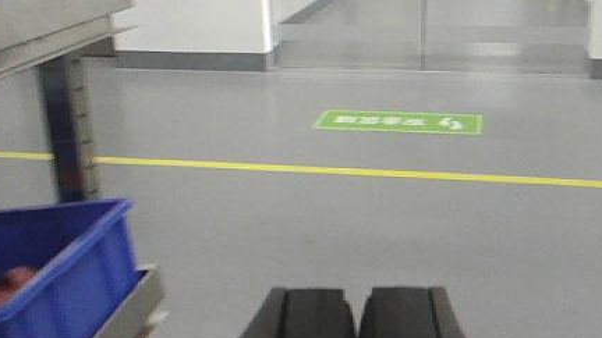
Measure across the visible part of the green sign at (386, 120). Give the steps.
Physical span ≈ 74.0 cm
Opposite edges: (320, 118), (481, 125)
Span in the image = √((481 - 320)² + (125 - 118)²) = 161 px
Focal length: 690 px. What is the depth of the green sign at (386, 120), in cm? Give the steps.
Depth = focal length × physical span / span in the image = 690 × 74.0 / 161 = 317.1 cm
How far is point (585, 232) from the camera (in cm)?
206.5
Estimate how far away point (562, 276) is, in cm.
184.8
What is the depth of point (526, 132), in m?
2.922
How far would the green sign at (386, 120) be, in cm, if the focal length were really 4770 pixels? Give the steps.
Depth = focal length × physical span / span in the image = 4770 × 74.0 / 161 = 2192.4 cm
